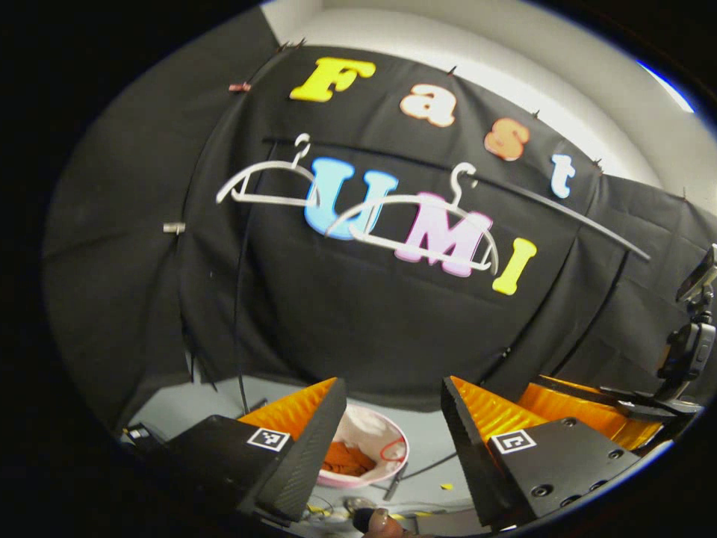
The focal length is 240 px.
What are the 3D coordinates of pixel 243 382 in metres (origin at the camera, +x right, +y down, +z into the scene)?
(-0.660, 0.687, 1.073)

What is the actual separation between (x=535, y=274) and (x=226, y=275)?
1.380 m

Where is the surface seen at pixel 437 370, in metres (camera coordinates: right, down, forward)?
(0.383, 0.586, 1.063)

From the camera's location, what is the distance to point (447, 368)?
41.58 inches

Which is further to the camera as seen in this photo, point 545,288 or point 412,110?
point 545,288

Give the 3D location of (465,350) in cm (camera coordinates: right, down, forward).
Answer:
(50.8, 45.1, 101.2)

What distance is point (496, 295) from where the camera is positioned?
91.9 centimetres

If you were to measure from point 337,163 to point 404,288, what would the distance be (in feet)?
1.974

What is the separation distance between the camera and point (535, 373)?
34.48 inches

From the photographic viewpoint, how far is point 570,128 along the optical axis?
25.92 inches

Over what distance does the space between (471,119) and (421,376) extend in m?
1.394

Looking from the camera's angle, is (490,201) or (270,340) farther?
(270,340)

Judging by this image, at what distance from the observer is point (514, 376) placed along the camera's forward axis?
3.144 ft

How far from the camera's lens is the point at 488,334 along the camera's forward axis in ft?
3.222

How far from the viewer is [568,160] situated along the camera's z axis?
65.7 cm

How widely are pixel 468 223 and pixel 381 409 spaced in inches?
47.73

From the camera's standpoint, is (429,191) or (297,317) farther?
(297,317)

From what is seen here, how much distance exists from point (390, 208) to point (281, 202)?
1.335 ft

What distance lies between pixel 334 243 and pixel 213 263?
56.0 cm

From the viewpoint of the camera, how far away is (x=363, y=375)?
1.104 meters

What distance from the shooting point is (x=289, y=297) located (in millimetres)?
963
